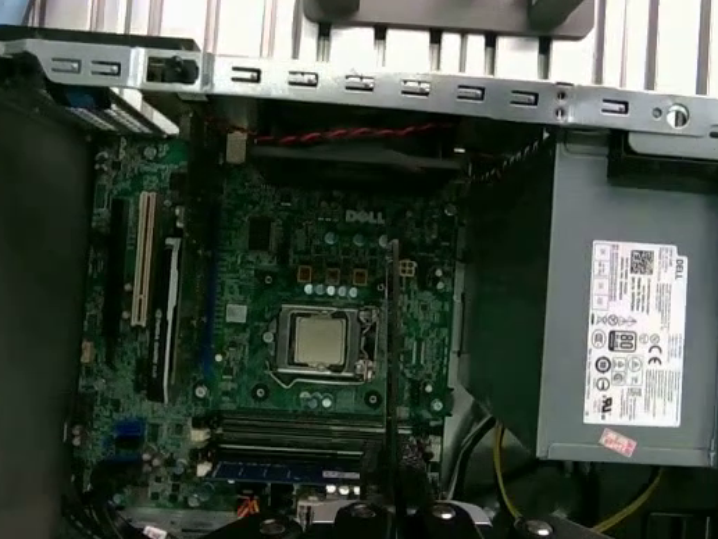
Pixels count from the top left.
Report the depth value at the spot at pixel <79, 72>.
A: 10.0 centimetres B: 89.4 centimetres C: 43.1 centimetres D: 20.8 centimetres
D

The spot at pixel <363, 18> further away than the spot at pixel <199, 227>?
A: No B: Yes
B

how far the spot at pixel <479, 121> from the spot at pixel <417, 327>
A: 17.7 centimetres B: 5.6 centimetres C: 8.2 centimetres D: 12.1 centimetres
A

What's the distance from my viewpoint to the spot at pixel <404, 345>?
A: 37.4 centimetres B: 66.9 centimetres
A

